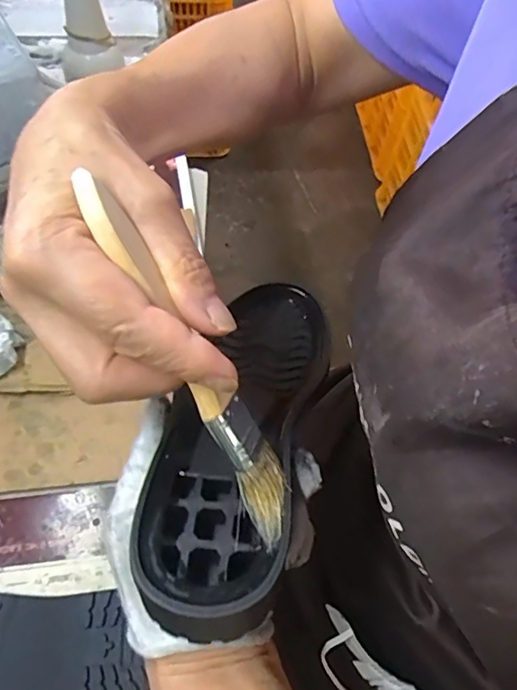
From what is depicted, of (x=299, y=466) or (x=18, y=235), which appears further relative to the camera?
(x=299, y=466)

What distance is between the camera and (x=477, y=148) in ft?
0.730

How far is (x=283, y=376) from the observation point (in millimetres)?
283

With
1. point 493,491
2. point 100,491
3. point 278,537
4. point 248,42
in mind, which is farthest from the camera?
point 100,491

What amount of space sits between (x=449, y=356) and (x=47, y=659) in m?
0.299

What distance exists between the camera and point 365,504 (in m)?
0.346

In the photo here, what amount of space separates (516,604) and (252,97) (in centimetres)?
28.7

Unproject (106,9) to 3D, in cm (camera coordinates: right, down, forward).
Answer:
(-19.2, -42.3, 64.9)

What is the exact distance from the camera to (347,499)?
34.7 centimetres

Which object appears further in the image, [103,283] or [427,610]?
[427,610]

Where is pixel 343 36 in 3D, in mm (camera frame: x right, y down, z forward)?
(51, -187, 311)

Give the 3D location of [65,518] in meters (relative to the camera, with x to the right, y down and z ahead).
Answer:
(-0.134, 0.121, 0.358)

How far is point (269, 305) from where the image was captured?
0.331 m

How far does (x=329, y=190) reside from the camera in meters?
1.564

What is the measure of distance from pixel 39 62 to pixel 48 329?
0.565 metres

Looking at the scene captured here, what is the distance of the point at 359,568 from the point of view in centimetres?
32.8

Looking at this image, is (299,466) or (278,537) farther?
(299,466)

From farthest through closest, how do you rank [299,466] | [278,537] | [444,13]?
[444,13] > [299,466] > [278,537]

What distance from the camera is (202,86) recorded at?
0.891 feet

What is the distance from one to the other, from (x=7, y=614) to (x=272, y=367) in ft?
0.749

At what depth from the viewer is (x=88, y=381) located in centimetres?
18.1

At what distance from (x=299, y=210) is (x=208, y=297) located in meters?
1.412

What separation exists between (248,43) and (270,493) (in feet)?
0.833
